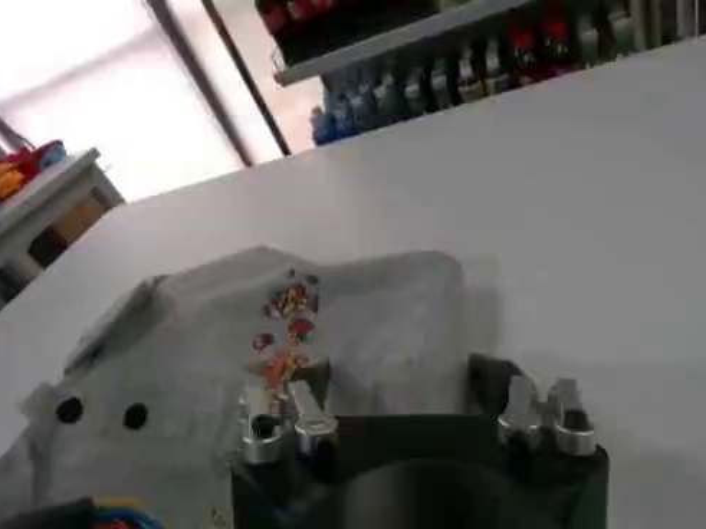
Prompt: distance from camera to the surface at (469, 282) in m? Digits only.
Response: 0.27

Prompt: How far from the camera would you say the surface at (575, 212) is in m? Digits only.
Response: 0.28

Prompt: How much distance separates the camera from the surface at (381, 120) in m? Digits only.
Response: 1.31

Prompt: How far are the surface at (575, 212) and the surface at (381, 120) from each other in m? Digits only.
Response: 1.09

